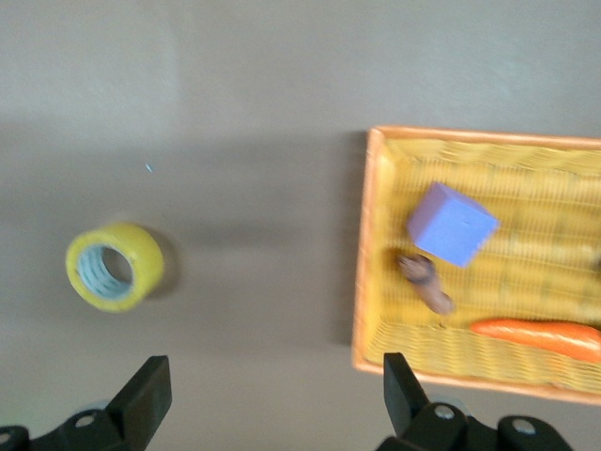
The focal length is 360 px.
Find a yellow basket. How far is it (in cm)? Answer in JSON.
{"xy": [535, 272], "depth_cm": 43.4}
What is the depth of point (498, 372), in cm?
42.6
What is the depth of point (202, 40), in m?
0.42
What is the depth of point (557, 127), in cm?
39.2
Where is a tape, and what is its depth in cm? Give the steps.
Position in the image: (111, 295)
Edges: (81, 296), (146, 231)
Size in the image = √((146 − 81)² + (296 − 231)²) = 92 px
True size ≈ 12.1 cm
Depth = focal length × true size ÷ size in the image = 360 × 12.1 ÷ 92 = 47.3 cm
